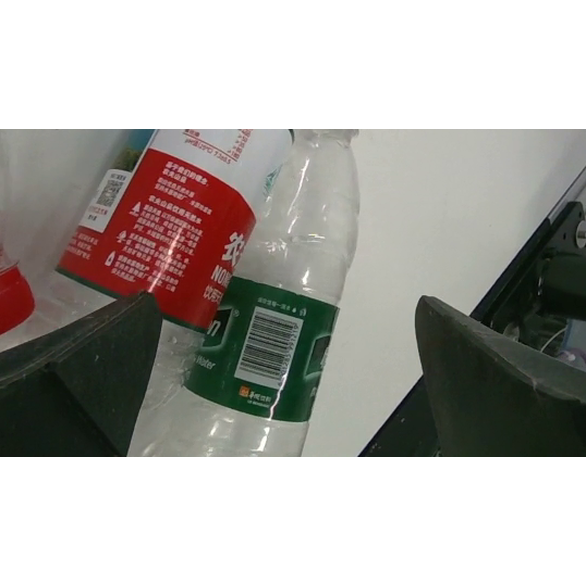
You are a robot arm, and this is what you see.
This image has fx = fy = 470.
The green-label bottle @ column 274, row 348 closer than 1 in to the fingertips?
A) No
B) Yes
A) No
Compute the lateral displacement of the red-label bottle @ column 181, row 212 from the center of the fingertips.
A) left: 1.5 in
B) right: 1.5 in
A) left: 1.5 in
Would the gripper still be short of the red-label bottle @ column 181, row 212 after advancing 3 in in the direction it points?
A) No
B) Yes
A) No
